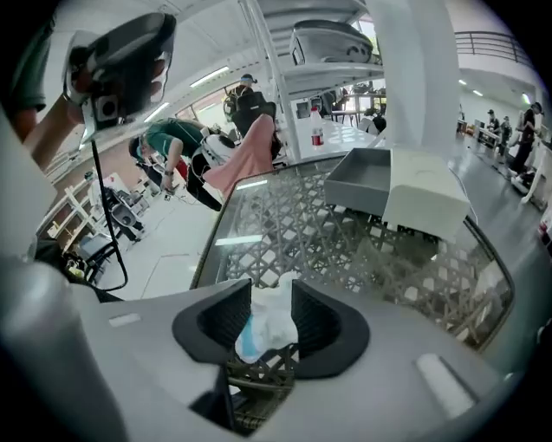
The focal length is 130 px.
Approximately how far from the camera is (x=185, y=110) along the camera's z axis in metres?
3.706

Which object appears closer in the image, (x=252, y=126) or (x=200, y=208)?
(x=252, y=126)

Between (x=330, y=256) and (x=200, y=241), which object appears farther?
(x=200, y=241)

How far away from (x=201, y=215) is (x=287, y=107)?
1816mm

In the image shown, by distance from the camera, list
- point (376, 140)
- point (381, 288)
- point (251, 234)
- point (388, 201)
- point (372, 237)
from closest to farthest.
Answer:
point (381, 288) < point (388, 201) < point (372, 237) < point (251, 234) < point (376, 140)

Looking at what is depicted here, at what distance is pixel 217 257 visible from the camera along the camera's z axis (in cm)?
27.1

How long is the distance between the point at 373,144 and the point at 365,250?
614mm

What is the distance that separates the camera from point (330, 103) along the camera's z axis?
139.1 centimetres

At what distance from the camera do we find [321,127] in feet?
1.803

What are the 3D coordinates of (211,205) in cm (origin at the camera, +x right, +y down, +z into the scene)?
(-82.2, -19.3, 157.7)

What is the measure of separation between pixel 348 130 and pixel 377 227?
101.7cm

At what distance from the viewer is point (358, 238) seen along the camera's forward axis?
8.63 inches

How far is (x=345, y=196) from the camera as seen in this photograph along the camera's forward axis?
244 mm

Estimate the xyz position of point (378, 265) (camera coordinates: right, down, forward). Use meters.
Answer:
(0.164, 0.072, 0.176)

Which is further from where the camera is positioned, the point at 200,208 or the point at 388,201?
the point at 200,208

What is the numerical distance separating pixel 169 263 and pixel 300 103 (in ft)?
17.594

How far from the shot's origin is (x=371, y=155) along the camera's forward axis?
332 mm

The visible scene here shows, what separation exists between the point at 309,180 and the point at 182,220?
2.178 metres

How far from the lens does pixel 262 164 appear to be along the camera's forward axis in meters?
1.099

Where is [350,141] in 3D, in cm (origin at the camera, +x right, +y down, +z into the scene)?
(44.4, -46.7, 64.8)

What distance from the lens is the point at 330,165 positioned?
42.0 centimetres

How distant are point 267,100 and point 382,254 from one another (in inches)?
68.54

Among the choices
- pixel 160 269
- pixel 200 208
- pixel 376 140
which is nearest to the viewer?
pixel 376 140
